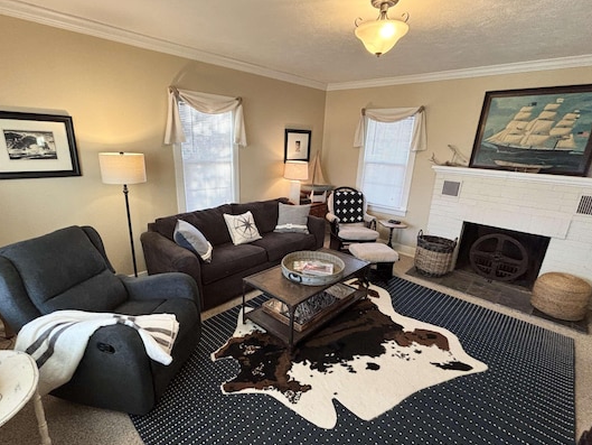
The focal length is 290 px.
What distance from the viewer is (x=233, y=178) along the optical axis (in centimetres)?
407

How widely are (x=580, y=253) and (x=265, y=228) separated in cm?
348

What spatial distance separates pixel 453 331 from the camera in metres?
2.69

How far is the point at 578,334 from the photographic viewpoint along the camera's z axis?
275 cm

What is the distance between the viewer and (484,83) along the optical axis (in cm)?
364

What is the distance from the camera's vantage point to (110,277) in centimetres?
214

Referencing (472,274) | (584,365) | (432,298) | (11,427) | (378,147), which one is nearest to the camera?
(11,427)

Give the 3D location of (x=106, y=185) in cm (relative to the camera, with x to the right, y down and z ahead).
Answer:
(-195, -37, 293)

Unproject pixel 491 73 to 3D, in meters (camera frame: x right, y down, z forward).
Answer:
(2.29, -1.73, 3.56)

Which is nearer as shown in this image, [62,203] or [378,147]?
[62,203]

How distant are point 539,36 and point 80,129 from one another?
4.13 m

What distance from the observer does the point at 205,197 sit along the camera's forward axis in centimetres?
384

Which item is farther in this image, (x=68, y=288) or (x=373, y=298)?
(x=373, y=298)

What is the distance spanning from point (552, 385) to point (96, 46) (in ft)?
15.2

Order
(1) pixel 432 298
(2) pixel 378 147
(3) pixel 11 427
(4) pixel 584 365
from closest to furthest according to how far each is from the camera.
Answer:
(3) pixel 11 427 → (4) pixel 584 365 → (1) pixel 432 298 → (2) pixel 378 147

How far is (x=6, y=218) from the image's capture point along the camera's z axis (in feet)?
7.88

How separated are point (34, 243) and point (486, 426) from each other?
308 centimetres

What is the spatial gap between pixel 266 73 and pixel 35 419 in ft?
13.7

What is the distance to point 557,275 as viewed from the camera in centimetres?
312

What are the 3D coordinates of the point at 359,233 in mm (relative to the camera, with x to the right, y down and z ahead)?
(838, 161, 3904)

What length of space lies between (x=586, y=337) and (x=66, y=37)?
5.32m

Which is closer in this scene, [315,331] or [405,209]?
[315,331]

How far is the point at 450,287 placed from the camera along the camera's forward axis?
3553mm
